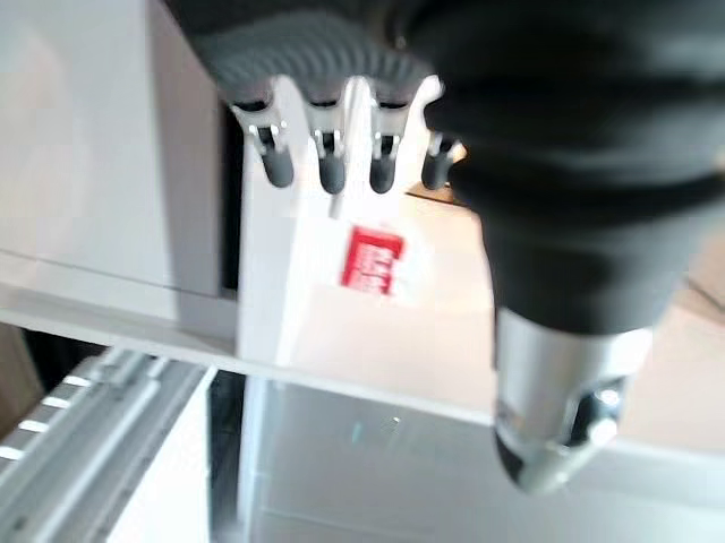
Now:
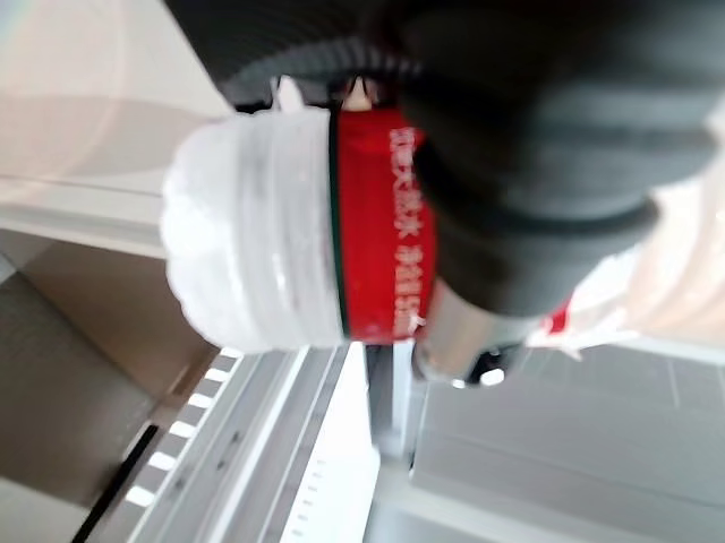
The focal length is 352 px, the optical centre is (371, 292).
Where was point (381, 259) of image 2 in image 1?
moved
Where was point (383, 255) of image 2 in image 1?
moved
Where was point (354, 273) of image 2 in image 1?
moved
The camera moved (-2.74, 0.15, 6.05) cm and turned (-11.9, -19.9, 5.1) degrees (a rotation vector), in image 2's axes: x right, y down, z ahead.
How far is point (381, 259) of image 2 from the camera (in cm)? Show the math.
In image 1: it moved, so can't triangulate
Estimated depth: about 8.2 cm
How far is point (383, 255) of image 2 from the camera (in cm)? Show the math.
In image 1: it moved, so can't triangulate
Estimated depth: about 8.1 cm
